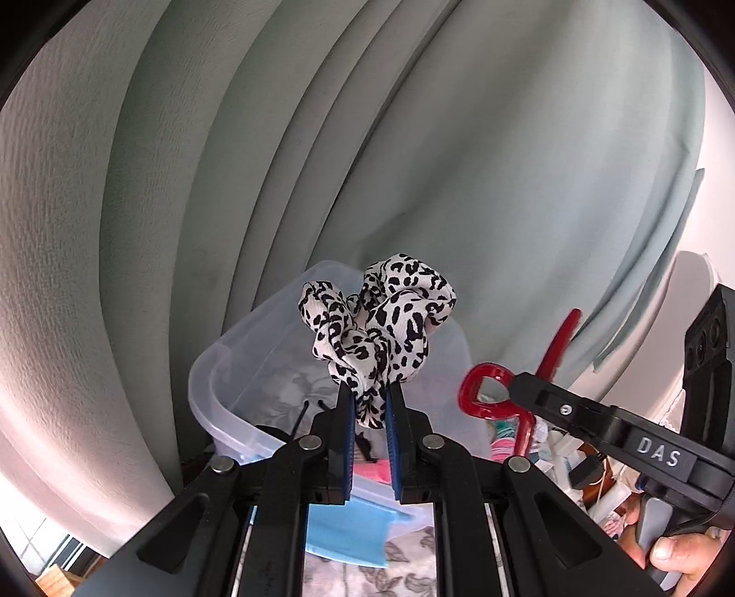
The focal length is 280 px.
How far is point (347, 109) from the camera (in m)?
0.266
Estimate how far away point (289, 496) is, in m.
0.052
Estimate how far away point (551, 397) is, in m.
0.114
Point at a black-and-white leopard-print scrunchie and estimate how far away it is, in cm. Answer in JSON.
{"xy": [381, 331], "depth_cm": 11.5}
